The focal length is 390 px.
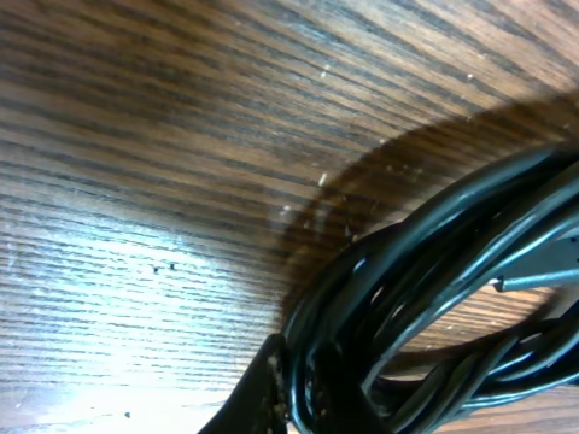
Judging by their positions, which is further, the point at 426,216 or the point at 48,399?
the point at 48,399

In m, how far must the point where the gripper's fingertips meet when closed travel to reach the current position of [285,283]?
0.02

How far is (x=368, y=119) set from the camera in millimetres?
79

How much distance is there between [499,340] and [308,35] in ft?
0.40

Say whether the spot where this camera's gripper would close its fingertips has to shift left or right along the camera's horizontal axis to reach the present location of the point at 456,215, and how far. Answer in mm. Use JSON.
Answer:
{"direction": "right", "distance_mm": 32}

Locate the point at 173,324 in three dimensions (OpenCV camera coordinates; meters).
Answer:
(-0.030, 0.028, 0.102)

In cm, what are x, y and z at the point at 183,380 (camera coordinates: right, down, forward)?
(-3.1, 4.8, 11.6)

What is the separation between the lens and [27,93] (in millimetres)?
66

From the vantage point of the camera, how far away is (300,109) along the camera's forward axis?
2.96 inches

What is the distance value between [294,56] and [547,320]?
4.96 inches

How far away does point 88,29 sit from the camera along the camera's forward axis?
62 mm

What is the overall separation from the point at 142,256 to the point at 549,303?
12.8cm

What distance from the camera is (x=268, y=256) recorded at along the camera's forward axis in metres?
0.10

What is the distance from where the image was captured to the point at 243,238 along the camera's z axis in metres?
0.09

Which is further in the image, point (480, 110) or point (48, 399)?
point (48, 399)

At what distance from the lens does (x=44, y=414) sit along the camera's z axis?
0.373 ft

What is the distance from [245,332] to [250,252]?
2.8cm

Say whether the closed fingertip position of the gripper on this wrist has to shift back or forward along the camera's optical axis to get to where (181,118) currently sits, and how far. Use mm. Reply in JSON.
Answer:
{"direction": "back", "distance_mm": 23}

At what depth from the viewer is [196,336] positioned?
106 millimetres

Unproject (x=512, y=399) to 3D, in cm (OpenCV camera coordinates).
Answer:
(7.7, 6.3, 13.1)

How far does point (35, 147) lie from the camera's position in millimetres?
71

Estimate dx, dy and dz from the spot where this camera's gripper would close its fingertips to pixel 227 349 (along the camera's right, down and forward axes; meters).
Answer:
(-0.020, 0.004, 0.016)

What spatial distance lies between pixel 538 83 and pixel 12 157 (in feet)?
0.34

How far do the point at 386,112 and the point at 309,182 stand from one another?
21 mm

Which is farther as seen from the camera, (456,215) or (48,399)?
(48,399)
